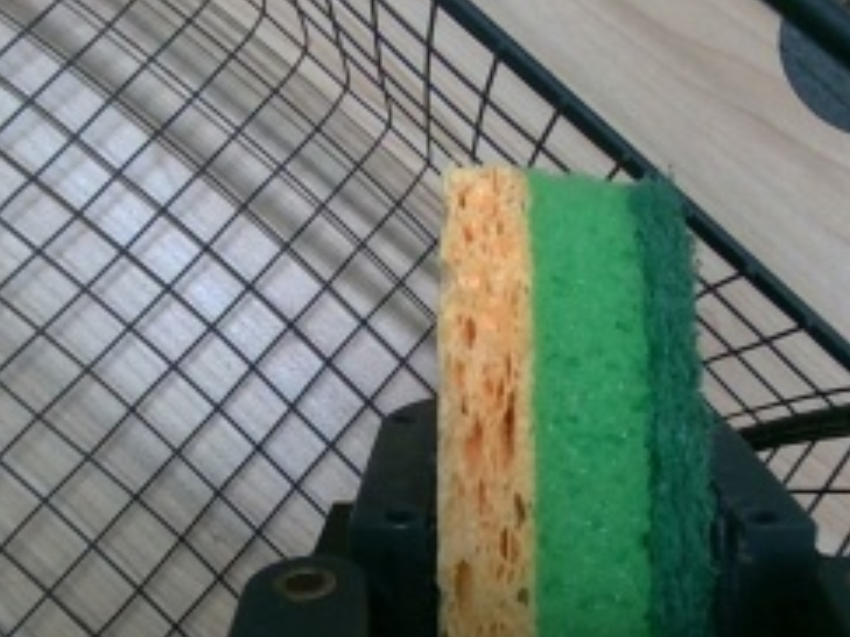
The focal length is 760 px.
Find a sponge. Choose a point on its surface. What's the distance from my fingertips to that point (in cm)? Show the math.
Where the fingertips would meet: at (545, 456), depth ≈ 11.2 cm
Sponge: at (575, 505), depth ≈ 7.0 cm
Ahead = object depth − fingertip depth = 7.0 − 11.2 = -4.2 cm
Right of the fingertips ≈ 0.0 cm
Down from the fingertips ≈ 0.2 cm
Distance = √(ahead² + right² + down²) = √((-4.2)² + 0.0² + 0.2²) = 4.2 cm
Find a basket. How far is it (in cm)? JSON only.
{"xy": [92, 194], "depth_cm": 17.3}
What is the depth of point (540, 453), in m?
0.071
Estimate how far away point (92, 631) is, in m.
0.159
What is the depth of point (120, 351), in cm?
16.9
